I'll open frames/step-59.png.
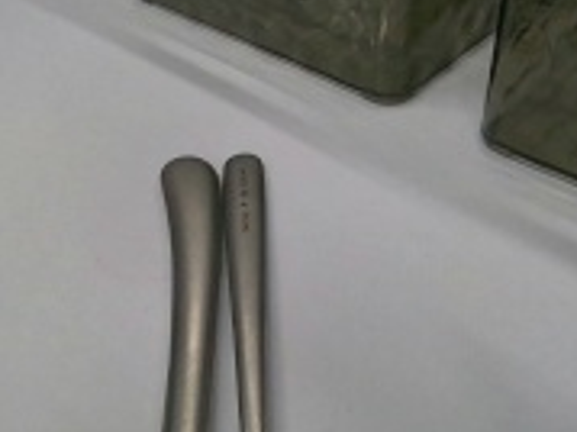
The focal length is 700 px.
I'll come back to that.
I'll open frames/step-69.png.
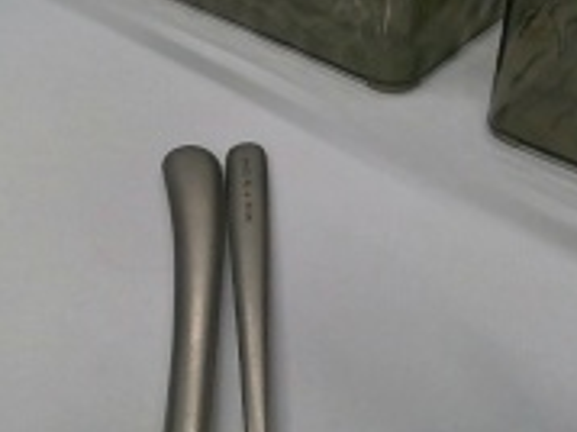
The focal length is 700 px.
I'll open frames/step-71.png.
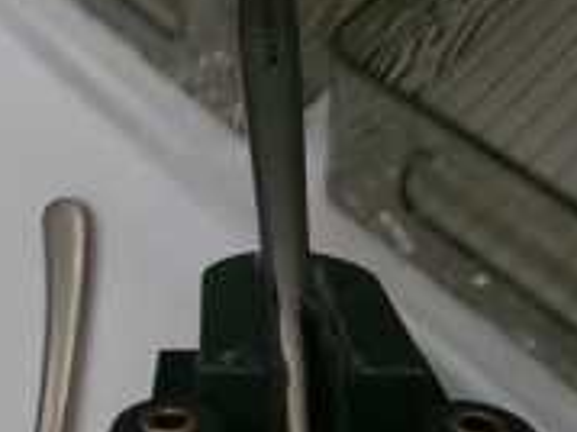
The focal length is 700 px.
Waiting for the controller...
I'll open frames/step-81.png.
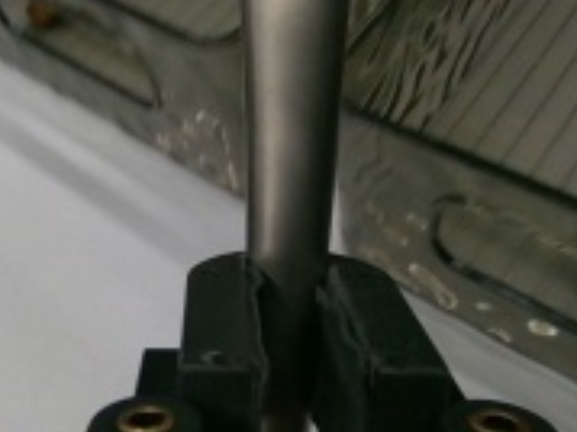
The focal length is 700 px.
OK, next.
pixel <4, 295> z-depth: 23.5 cm
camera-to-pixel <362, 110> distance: 16.8 cm
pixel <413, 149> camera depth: 16.5 cm
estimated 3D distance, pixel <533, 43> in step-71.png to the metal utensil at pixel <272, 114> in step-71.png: 18.8 cm
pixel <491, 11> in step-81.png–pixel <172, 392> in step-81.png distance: 21.6 cm
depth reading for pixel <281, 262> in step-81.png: 8.5 cm
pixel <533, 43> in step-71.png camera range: 29.2 cm
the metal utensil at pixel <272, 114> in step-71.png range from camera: 14.0 cm
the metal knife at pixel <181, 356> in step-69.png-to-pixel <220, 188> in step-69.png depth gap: 4.4 cm
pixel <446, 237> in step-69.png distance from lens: 19.9 cm
